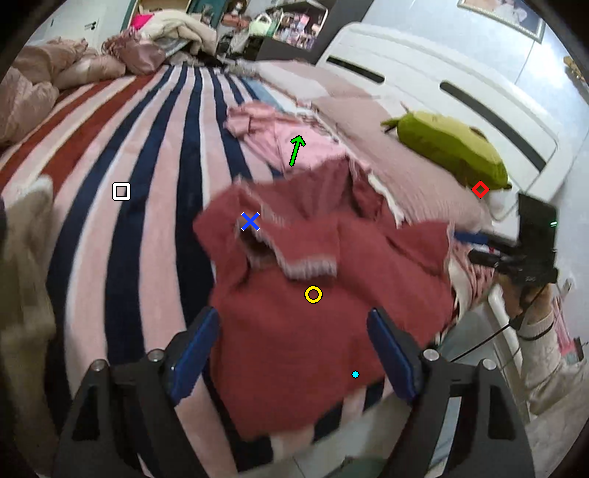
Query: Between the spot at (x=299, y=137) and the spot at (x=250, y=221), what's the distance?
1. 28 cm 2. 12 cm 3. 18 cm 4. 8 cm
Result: 1
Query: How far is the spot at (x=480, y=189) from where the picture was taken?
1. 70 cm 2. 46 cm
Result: 2
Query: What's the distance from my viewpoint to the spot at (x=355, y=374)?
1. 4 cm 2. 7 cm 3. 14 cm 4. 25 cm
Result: 3
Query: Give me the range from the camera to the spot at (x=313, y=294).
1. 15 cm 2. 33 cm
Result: 1
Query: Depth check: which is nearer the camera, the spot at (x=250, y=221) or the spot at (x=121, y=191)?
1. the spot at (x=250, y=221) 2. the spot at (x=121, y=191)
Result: 1
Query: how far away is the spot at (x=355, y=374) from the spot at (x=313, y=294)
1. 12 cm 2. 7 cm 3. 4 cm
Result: 2
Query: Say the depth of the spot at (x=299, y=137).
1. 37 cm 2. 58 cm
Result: 1
